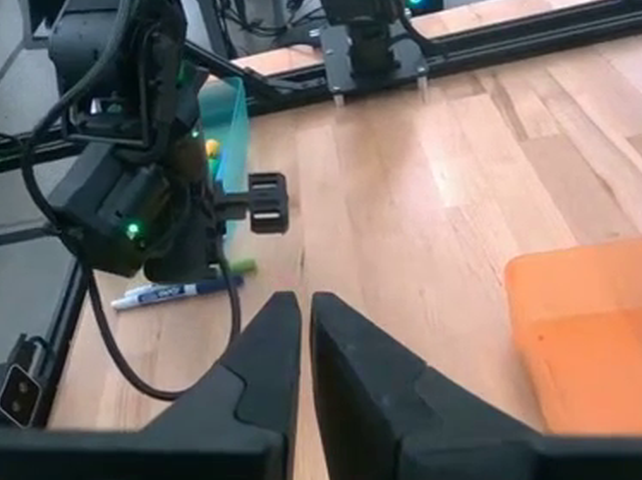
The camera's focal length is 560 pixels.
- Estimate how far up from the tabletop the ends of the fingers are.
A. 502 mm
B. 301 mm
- B. 301 mm
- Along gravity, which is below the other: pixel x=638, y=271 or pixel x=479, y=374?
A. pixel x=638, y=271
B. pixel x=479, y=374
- B. pixel x=479, y=374
